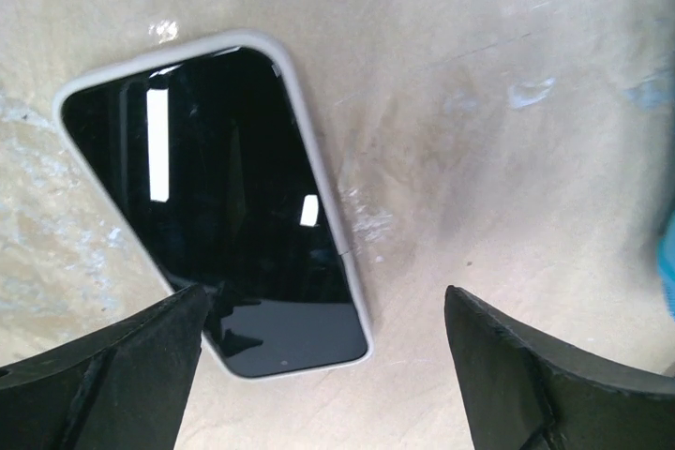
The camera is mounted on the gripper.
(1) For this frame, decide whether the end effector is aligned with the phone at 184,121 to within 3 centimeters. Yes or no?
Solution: No.
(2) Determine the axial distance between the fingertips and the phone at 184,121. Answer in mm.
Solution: Still 31 millimeters.
